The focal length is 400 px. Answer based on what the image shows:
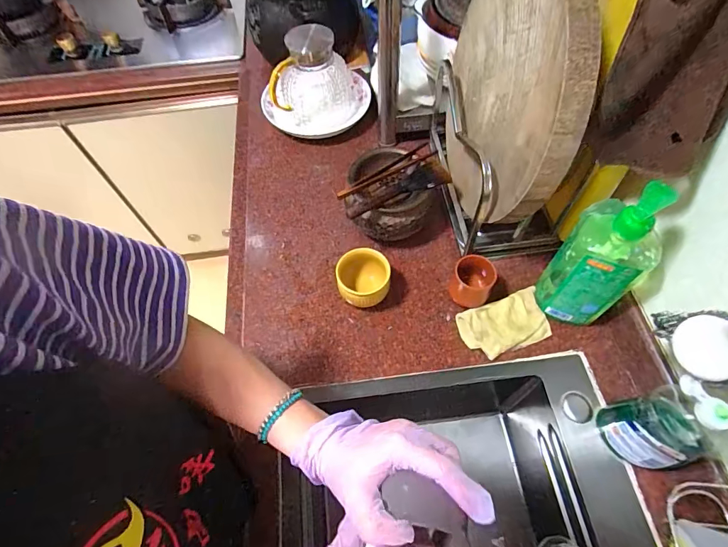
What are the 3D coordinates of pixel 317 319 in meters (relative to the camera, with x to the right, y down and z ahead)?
(-0.073, 0.072, 0.629)

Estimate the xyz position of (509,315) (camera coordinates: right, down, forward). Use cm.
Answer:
(22.3, 6.4, 61.5)

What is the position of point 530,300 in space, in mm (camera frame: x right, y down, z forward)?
(254, 42, 610)

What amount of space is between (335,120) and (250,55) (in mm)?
294

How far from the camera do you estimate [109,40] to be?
0.923 metres

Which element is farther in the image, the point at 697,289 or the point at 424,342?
the point at 424,342

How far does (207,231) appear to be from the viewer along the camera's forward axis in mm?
1417

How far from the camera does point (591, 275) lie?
49.3cm

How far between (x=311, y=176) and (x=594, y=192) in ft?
1.572

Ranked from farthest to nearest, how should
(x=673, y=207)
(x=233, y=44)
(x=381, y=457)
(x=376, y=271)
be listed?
(x=233, y=44)
(x=376, y=271)
(x=673, y=207)
(x=381, y=457)

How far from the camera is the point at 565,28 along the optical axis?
383mm

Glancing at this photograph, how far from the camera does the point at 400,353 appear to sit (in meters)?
0.600

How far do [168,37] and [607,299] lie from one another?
1110mm

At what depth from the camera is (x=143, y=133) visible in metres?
1.044

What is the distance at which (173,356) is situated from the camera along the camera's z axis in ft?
1.118

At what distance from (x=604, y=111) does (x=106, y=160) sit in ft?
3.876

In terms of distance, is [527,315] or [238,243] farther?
[238,243]

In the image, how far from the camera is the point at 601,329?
59.8 cm

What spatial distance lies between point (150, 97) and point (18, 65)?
1.399ft

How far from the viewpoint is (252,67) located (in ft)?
3.046

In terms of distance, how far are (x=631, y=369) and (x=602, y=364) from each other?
3.4 centimetres

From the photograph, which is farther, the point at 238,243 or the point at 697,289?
the point at 238,243

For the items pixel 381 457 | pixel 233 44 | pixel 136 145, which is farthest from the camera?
pixel 136 145
